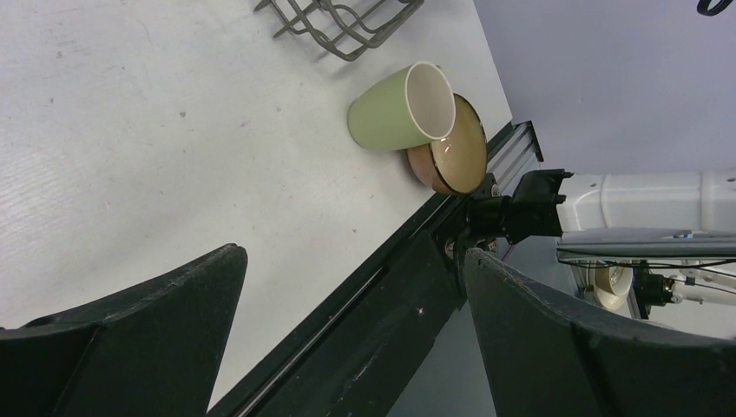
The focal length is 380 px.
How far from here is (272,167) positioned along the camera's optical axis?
1.213ft

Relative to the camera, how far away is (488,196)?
2.050 ft

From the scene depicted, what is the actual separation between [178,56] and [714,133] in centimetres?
77.8

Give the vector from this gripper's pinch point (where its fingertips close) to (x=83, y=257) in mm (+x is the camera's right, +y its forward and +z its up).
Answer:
(-196, 114, -15)

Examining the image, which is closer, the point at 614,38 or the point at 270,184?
the point at 270,184

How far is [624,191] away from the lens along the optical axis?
1.371ft

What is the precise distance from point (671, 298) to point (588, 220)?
1.112 meters

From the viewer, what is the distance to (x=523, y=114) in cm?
76.5

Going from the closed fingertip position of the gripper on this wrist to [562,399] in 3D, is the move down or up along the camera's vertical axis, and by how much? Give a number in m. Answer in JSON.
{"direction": "down", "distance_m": 0.020}

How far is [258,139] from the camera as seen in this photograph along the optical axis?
14.26 inches

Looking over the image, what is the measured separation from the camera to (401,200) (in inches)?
19.42

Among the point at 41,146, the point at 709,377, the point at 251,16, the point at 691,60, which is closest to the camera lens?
the point at 709,377

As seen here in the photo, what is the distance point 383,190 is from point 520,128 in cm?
42.6

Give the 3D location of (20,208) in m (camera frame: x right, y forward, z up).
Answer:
(-0.226, 0.243, 0.003)

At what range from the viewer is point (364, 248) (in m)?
0.443

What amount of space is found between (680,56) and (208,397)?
0.769m

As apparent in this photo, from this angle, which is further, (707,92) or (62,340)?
(707,92)

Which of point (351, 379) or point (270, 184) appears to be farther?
point (351, 379)

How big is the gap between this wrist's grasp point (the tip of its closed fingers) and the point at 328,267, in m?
0.264

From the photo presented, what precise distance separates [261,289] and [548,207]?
1.157ft

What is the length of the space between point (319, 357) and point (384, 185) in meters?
0.215

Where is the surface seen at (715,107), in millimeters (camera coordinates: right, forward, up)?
(550, 584, 167)

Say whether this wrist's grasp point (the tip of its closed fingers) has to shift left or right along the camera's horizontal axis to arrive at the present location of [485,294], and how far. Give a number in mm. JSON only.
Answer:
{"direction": "right", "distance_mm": 44}

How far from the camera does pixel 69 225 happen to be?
25.9 centimetres

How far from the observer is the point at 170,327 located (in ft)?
0.310

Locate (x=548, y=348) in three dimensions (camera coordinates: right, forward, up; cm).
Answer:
(3.9, 8.0, -2.9)

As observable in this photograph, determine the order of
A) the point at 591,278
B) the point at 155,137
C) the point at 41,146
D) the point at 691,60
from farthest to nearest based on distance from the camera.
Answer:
the point at 591,278
the point at 691,60
the point at 155,137
the point at 41,146
